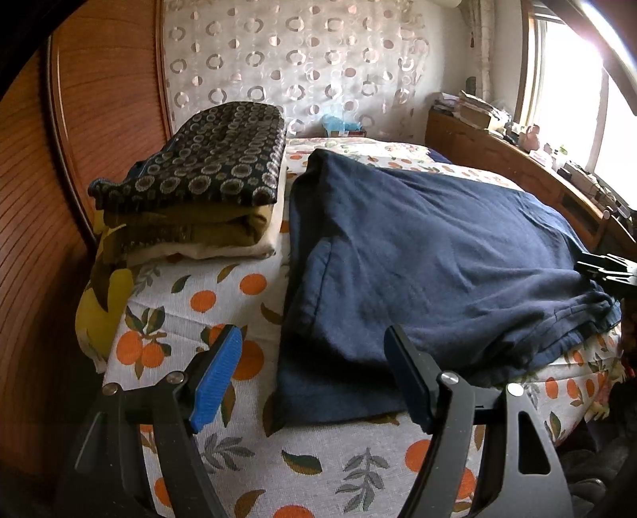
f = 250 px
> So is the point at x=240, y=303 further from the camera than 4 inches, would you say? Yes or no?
Yes.
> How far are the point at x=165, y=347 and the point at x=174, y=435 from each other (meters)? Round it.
0.10 meters.
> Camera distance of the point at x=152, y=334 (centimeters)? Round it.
14 centimeters.
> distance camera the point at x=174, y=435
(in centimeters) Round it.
5 centimeters.
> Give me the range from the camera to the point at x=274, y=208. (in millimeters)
202 millimeters.
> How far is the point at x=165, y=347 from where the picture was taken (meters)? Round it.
0.13 meters.
